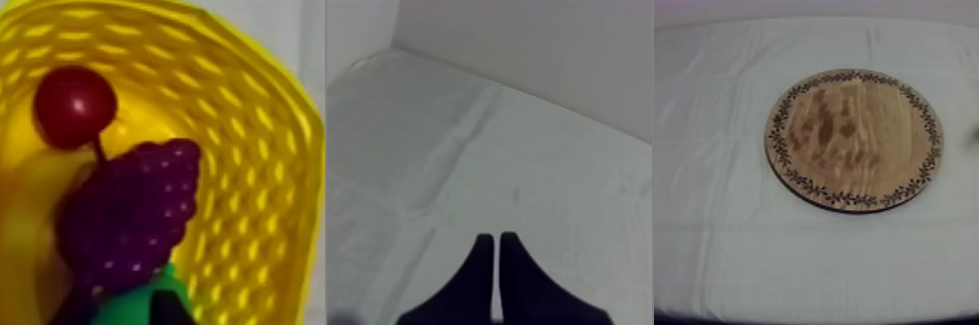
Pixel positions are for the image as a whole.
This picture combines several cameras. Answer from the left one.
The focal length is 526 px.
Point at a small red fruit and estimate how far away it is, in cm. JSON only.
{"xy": [74, 105], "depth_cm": 27.6}
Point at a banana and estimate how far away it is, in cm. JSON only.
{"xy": [18, 260], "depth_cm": 28.6}
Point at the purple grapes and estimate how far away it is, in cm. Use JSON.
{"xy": [131, 213], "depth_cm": 26.9}
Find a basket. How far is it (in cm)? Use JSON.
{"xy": [267, 112], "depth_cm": 27.8}
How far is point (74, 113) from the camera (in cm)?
27.6
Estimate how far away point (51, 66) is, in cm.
28.0
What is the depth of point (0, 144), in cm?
27.8
